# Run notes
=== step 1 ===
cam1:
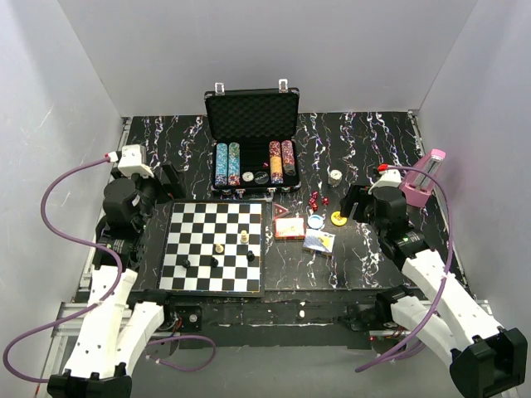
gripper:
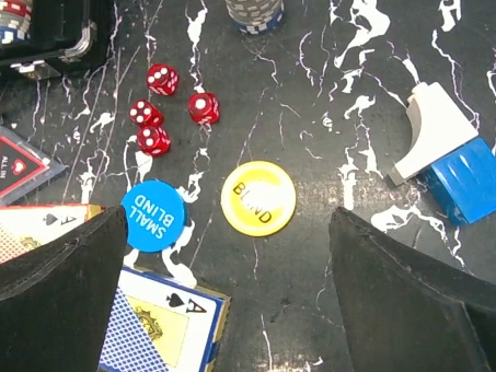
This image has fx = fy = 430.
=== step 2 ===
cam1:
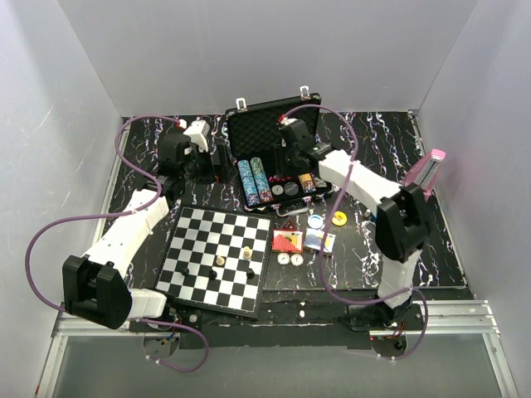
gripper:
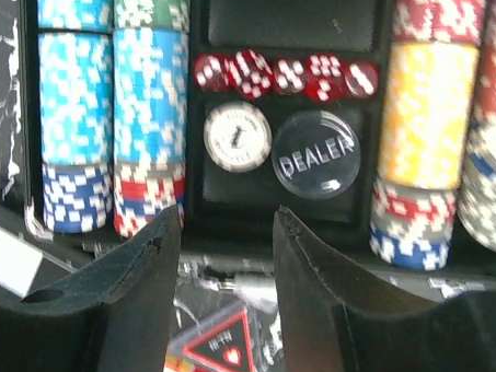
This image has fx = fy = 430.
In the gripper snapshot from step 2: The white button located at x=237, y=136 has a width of 0.04 m.
